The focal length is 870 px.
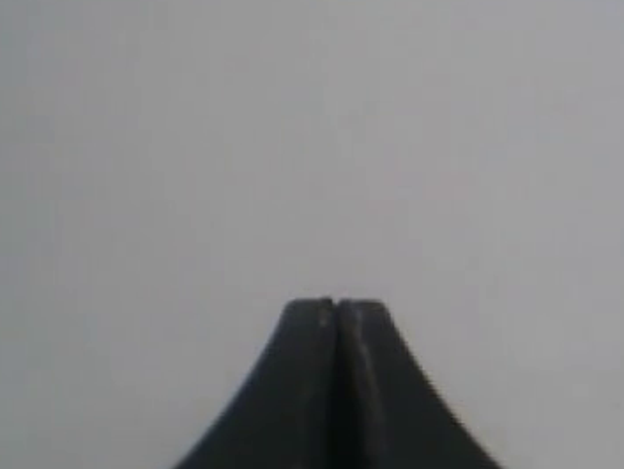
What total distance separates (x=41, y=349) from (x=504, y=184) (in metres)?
0.359

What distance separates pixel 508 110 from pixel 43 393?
39.8cm

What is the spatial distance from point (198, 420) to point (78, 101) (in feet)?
0.832

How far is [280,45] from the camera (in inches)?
23.60

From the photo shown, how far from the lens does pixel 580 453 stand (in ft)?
2.278

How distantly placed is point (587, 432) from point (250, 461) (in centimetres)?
66.0

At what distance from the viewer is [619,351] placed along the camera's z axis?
26.44 inches

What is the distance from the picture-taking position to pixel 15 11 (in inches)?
23.16

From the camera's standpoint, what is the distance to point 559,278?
652 millimetres

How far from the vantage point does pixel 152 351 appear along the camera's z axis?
661 millimetres

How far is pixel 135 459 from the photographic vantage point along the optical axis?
685 millimetres

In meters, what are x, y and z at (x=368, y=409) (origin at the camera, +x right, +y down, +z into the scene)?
(0.006, 0.018, 0.092)

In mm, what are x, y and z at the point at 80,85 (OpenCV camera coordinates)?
(-162, -104, 604)

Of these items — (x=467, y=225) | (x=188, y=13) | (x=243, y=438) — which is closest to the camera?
(x=243, y=438)

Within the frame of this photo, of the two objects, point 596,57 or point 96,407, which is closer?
point 596,57

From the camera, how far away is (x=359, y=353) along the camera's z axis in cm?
10.2

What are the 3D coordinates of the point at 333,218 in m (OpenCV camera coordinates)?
(0.015, -0.012, 0.636)

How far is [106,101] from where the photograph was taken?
0.608 m

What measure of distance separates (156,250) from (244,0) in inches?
7.53

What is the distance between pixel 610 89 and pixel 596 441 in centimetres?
27.3

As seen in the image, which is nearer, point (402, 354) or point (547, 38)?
point (402, 354)

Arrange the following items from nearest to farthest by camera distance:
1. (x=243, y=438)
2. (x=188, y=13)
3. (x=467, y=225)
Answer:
(x=243, y=438), (x=188, y=13), (x=467, y=225)
